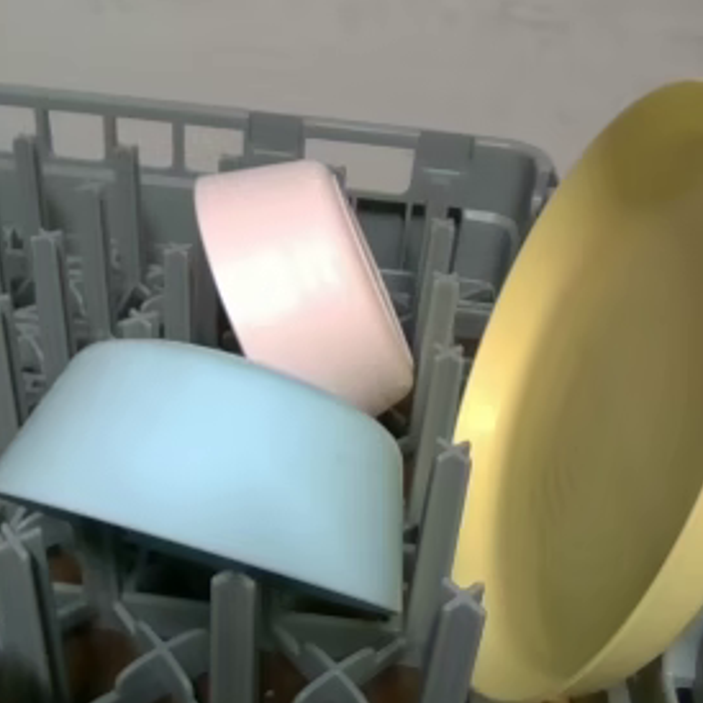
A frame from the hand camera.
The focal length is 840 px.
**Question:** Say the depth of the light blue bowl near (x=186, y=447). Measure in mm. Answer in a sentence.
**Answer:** Measured from the camera, the light blue bowl near (x=186, y=447) is 189 millimetres away.

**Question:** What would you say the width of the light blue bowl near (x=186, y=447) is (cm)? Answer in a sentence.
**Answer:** From the image, the width of the light blue bowl near (x=186, y=447) is estimated at 4.8 centimetres.

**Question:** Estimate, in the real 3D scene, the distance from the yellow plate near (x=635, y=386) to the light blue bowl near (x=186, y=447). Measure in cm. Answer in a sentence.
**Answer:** The distance from the yellow plate near (x=635, y=386) to the light blue bowl near (x=186, y=447) is 14.2 centimetres.

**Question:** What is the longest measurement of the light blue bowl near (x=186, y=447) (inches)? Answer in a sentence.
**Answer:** The estimated length of the light blue bowl near (x=186, y=447) is 3.8 inches.

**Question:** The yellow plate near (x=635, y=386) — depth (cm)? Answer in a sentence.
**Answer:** In this image, the depth of the yellow plate near (x=635, y=386) is roughly 25.5 centimetres.

